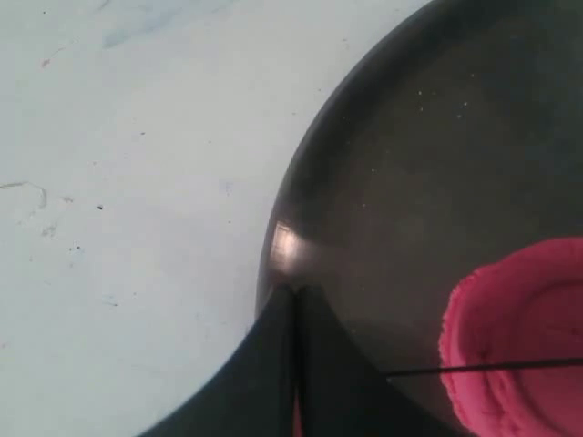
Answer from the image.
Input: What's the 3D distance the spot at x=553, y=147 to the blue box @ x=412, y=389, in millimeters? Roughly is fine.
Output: no blue box in view
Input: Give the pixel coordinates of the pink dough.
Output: x=524, y=337
